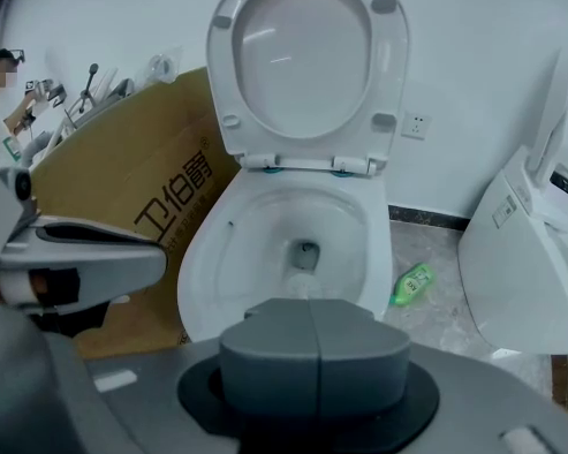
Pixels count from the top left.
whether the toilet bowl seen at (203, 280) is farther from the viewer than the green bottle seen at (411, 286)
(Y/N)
N

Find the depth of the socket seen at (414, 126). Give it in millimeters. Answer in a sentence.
The camera sees the socket seen at (414, 126) at a depth of 417 millimeters.

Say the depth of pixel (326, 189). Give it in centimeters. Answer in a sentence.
The distance between the lens and pixel (326, 189) is 37.0 centimeters.

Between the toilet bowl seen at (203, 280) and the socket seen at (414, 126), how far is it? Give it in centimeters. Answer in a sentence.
The socket seen at (414, 126) and the toilet bowl seen at (203, 280) sit about 69.3 centimeters from each other.

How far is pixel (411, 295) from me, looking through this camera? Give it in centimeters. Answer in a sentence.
The distance from the camera to pixel (411, 295) is 47.1 centimeters.

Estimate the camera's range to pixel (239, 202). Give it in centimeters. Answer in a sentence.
Relative to the camera, pixel (239, 202) sits at a depth of 38.8 centimeters.

